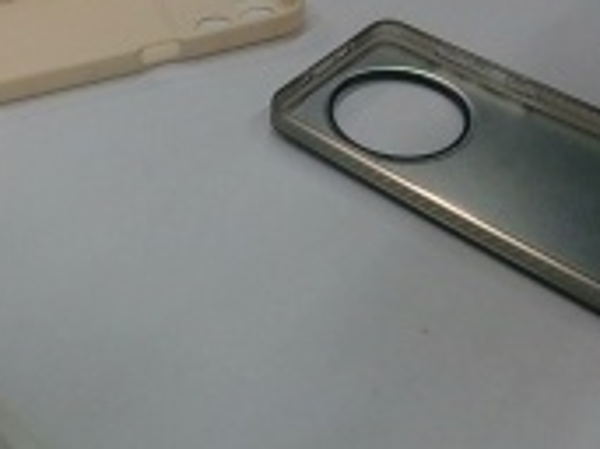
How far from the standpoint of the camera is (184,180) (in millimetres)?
269

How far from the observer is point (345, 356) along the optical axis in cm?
22.2

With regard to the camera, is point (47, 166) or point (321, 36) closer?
point (47, 166)

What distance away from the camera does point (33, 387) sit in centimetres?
20.8

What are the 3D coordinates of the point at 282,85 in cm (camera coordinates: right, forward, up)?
(-0.8, 31.1, 5.7)

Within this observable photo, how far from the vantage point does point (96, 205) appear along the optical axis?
0.259 meters

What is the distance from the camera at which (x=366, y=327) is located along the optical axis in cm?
22.9

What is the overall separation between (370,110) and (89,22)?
13.8cm

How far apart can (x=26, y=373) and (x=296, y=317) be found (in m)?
0.080

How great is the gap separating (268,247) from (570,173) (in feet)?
0.368

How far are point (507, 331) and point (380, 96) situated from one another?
116 millimetres

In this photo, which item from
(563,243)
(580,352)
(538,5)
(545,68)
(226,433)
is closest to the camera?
(226,433)

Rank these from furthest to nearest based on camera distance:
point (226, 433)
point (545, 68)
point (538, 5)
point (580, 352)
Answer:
point (538, 5) > point (545, 68) > point (580, 352) > point (226, 433)

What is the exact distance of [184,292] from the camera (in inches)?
9.21

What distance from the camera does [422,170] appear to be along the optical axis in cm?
27.8

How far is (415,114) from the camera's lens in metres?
0.300

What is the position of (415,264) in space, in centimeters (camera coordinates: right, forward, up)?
(3.6, 24.7, -1.3)

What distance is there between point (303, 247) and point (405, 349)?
4.8 cm

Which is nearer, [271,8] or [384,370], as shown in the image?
[384,370]

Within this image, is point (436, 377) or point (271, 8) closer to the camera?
point (436, 377)

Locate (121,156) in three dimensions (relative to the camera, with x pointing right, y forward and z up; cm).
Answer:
(-6.7, 27.8, 2.5)

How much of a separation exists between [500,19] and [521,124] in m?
0.076

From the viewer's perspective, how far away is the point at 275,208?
0.859ft
